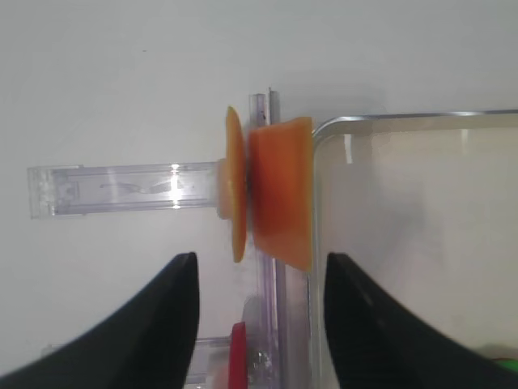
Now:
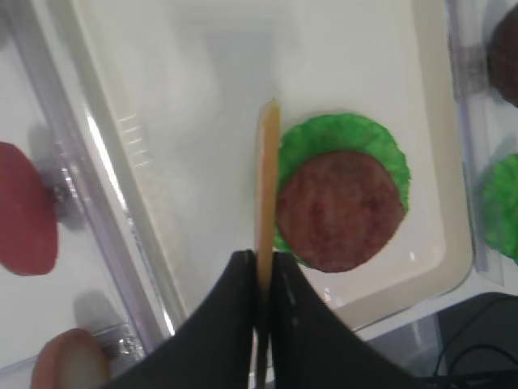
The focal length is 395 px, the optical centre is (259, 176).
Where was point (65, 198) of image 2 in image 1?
[257, 365]
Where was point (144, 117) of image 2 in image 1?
hidden
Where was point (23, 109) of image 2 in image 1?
[251, 280]
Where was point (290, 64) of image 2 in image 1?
[490, 298]
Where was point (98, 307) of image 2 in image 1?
out of view
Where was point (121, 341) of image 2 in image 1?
out of view
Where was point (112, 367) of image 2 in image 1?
out of view
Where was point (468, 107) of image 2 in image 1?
out of view
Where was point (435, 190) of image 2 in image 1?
out of view
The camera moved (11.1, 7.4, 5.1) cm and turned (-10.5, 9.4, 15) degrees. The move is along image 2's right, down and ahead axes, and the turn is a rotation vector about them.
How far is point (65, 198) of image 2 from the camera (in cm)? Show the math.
Match in image 1: (257, 365)
Lens distortion: small
With the camera's turn undone = (257, 365) rotated by (10.5, -9.4, -15) degrees = (232, 286)
Shift in x = 232 - 65 = 167 px
Pixels from centre = 232 - 259 = -27 px
Depth = (focal length * move right - pixels from centre * move ahead) / shift = (395 * 11.1 - (-27) * 5.1) / 167 = (4384.5 - (-137.7)) / 167 = 4522.2 / 167 = 27.1 cm
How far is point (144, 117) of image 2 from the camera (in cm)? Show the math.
Match in image 1: hidden, so can't triangulate
Depth by eye ~ 27.7 cm
